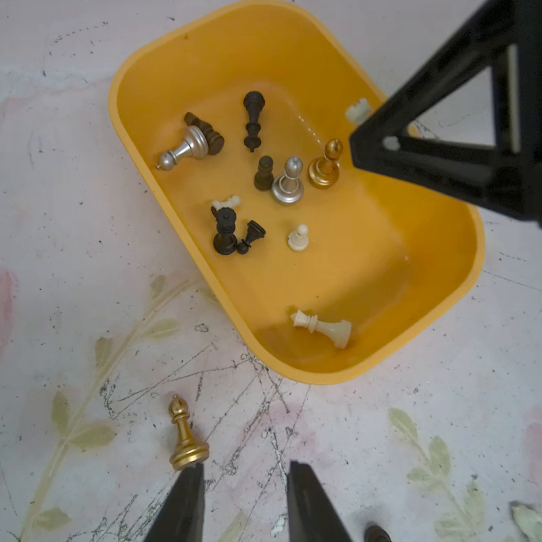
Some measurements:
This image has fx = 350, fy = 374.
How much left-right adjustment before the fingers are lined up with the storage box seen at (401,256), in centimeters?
Right 12.0 cm
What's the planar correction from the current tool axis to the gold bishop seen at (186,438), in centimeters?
Left 3.8 cm, down 9.0 cm
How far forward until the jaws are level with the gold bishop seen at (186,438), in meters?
0.094 m
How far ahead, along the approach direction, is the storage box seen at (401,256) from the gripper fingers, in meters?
0.189 m
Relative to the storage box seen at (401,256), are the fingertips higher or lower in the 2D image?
Lower
